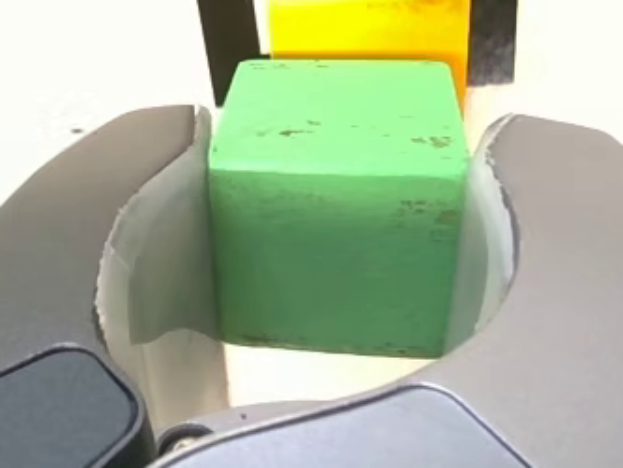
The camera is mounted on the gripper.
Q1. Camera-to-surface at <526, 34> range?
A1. around 22 centimetres

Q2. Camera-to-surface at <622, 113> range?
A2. around 24 centimetres

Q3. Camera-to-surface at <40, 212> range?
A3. around 9 centimetres

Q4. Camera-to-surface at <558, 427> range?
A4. around 6 centimetres

